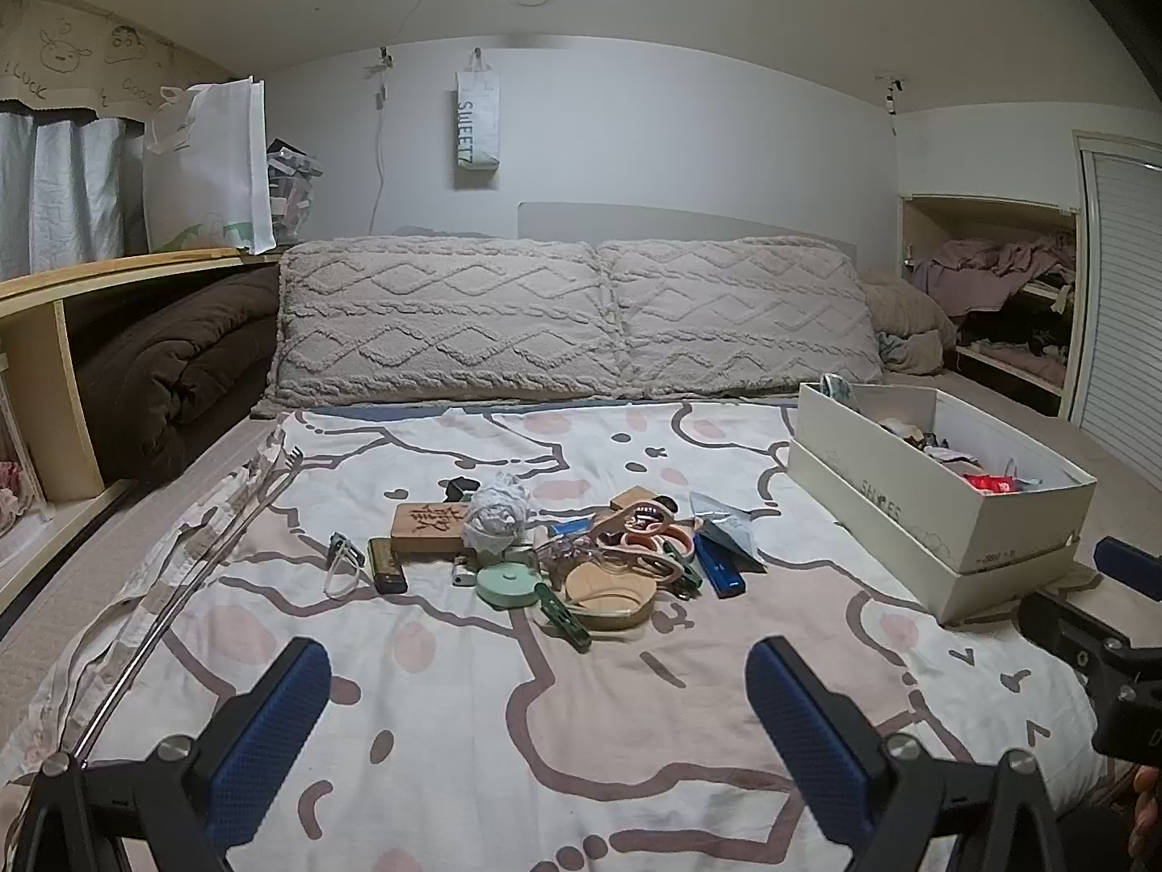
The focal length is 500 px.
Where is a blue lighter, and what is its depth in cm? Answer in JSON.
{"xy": [719, 566], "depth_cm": 38.4}
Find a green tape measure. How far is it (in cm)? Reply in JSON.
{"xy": [509, 587], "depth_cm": 35.9}
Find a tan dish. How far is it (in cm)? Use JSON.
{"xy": [608, 591], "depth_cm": 34.9}
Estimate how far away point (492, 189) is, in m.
1.198
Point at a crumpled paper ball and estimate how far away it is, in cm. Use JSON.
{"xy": [495, 512], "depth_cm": 38.2}
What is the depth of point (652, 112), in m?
1.102
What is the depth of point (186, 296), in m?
0.618
